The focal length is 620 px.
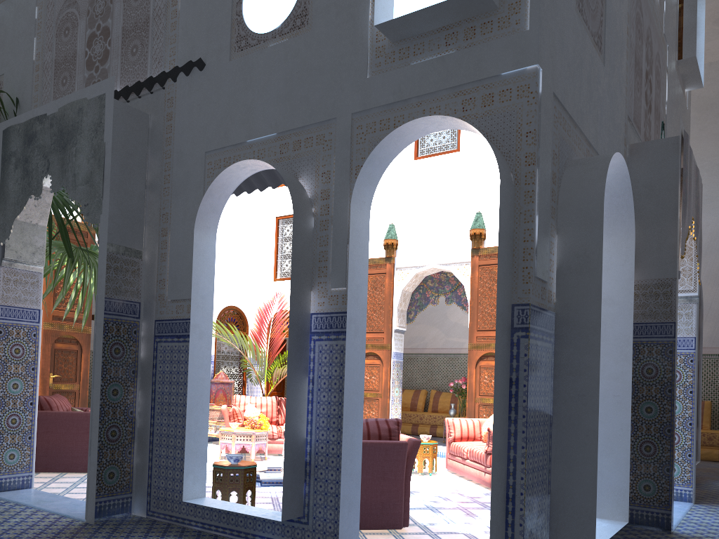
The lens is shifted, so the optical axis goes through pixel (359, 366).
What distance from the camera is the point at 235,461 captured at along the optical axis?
3.98 meters

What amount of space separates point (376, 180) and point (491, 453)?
3.28m

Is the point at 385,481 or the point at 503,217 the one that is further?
the point at 385,481

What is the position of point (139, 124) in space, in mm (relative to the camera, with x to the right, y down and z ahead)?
(-1259, -1386, 3519)

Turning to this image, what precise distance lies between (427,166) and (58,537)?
6.34m

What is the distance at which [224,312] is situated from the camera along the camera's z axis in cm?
864

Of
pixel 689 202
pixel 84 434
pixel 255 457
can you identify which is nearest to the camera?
pixel 689 202

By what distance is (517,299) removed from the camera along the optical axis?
7.51 feet

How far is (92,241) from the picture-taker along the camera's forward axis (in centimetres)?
685

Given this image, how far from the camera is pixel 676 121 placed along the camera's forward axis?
532cm

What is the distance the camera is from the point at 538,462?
2359 millimetres

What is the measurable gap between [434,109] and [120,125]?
189cm

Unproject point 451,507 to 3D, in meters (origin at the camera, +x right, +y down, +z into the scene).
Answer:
(0.66, 1.02, 4.43)

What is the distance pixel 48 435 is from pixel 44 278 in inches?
77.3

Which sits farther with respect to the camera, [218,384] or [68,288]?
[218,384]

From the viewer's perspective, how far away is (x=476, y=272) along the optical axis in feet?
23.9

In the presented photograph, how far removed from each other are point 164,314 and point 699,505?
387cm

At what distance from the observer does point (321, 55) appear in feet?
9.37

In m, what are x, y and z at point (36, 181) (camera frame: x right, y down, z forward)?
(-1.94, -1.11, 3.69)

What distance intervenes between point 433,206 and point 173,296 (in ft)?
16.5

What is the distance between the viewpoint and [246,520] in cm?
301

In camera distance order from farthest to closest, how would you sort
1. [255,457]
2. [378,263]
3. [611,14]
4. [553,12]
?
[378,263] → [255,457] → [611,14] → [553,12]
